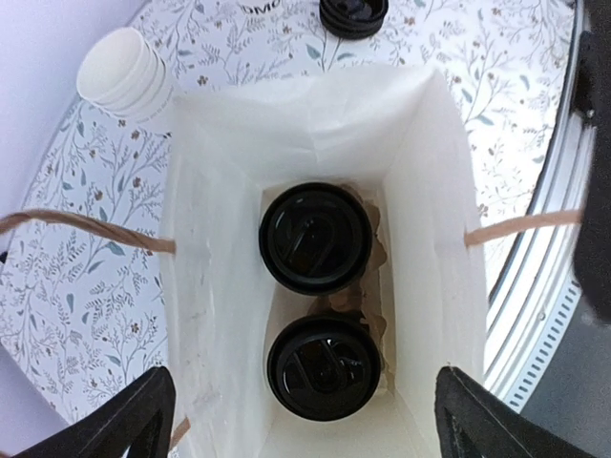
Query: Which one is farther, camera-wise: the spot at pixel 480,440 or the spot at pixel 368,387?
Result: The spot at pixel 368,387.
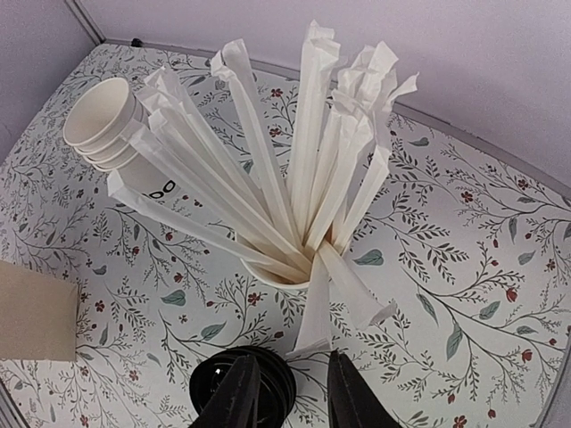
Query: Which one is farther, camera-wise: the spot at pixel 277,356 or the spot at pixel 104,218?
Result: The spot at pixel 104,218.
